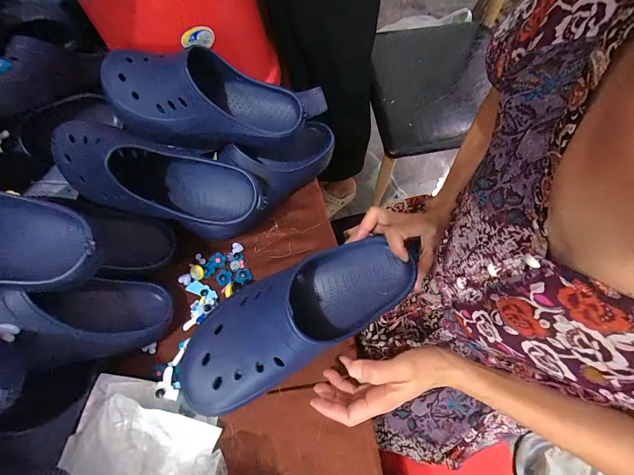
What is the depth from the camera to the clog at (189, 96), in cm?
41.2
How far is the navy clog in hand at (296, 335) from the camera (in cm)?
34.2
